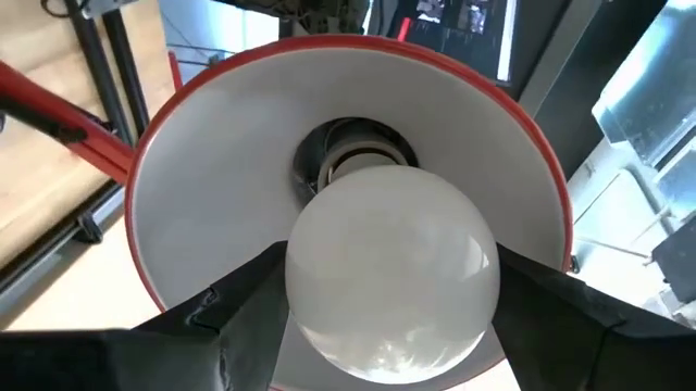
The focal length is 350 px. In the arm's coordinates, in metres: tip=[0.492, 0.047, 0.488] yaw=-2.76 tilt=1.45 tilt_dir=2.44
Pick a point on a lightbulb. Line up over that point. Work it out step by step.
Lightbulb: at (393, 275)
Spot straight below the gripper: left of the picture
Error right in the picture ≈ -0.004 m
Error up in the picture ≈ 0.027 m
Picture right, in the arm's axes = (cos(yaw), sin(yaw)) = (cos(-2.76), sin(-2.76)) = (-0.928, -0.372)
Picture up, in the arm's axes = (-sin(yaw), cos(yaw)) = (0.372, -0.928)
Move = error right × picture right + error up × picture up = -0.004 × (-0.928, -0.372) + 0.027 × (0.372, -0.928) = (0.014, -0.024) m
New position = tip + move = (0.492, 0.047) + (0.014, -0.024) = (0.506, 0.023) m
Distance to move = √(0.014² + (-0.024)²) = 0.028 m
Lined up before the move (within 0.02 m)? 0.028 ≥ 0.02, so no
